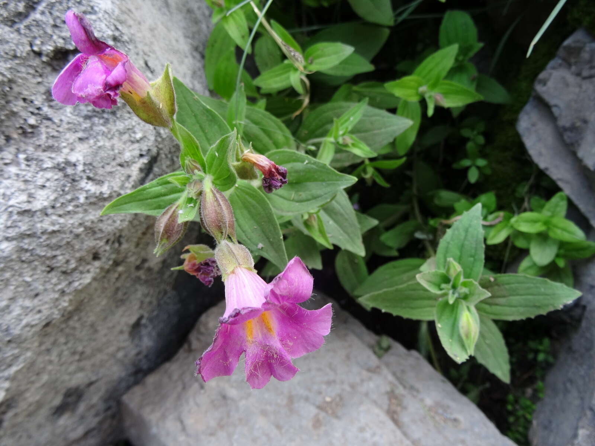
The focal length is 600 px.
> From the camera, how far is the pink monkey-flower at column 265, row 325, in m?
0.182 meters
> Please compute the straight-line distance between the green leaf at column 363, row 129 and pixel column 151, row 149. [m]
0.086 meters
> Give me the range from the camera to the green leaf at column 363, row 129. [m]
0.248 meters
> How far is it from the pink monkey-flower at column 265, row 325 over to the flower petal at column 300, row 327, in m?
0.011 meters
